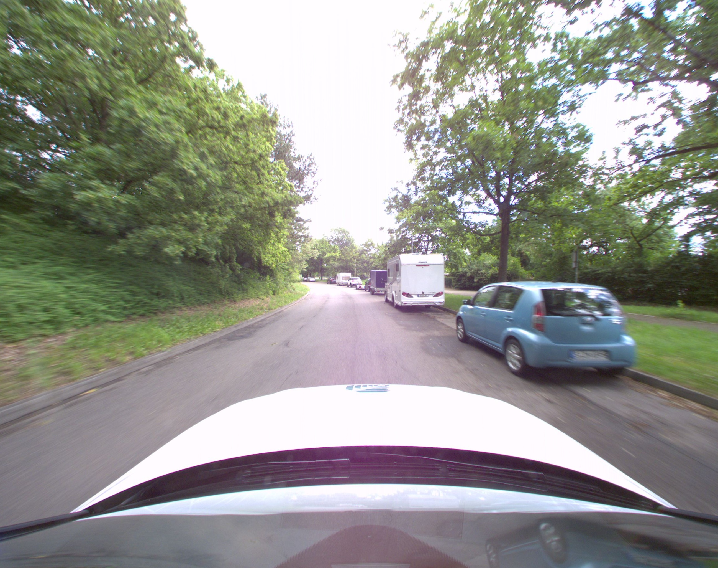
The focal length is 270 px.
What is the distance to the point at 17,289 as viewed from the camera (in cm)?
482

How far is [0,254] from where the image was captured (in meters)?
5.66

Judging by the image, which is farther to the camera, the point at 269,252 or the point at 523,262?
the point at 523,262

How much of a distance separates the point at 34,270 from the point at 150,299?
2307 mm

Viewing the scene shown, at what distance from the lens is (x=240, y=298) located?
1340 centimetres

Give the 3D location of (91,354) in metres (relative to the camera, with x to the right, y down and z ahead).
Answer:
(-4.77, 1.25, 4.71)

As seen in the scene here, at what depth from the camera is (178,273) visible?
949 cm

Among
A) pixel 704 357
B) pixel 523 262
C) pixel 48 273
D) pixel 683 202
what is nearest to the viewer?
pixel 704 357

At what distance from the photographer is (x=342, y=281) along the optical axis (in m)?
52.0

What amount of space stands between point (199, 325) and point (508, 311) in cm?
773

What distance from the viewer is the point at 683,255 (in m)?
15.2

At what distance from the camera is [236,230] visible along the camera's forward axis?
37.3ft

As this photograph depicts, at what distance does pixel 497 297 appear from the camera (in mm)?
5041

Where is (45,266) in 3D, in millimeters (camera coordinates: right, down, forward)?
(-7187, -364, 6069)

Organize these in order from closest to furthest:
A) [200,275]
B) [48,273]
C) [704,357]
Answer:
[704,357], [48,273], [200,275]

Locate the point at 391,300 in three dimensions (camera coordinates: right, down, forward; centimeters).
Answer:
(159, 103, 1542)

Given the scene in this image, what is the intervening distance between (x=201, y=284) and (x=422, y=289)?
31.2ft

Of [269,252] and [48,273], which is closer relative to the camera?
[48,273]

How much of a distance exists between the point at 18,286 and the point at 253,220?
6148 millimetres

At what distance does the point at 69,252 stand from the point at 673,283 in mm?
26783

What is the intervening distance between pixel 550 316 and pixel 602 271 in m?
19.9

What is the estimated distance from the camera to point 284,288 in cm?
2232

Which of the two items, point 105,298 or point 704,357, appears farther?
point 105,298
